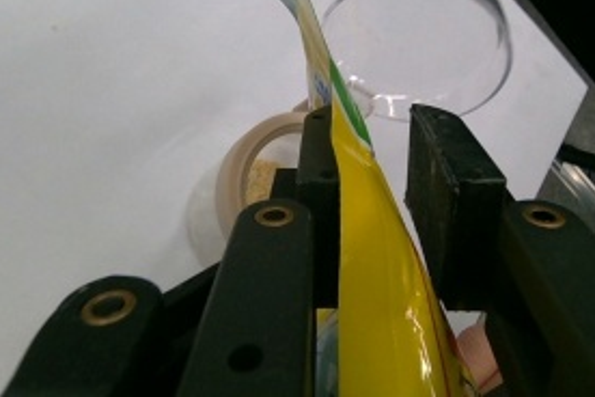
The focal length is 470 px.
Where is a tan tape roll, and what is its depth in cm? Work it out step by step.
Location: (283, 124)
Edge pixels: (216, 211), (285, 112)
Size in pixels = √((285 - 216)² + (211 - 112)²) = 121 px
Actual size ≈ 5.5 cm
Distance from the camera = focal length × actual size / size in pixels = 470 × 5.5 / 121 = 21.4 cm
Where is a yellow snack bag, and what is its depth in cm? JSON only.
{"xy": [397, 339], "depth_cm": 7.2}
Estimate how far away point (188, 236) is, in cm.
27.4
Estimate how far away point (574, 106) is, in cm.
46.6
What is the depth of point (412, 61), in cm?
20.9
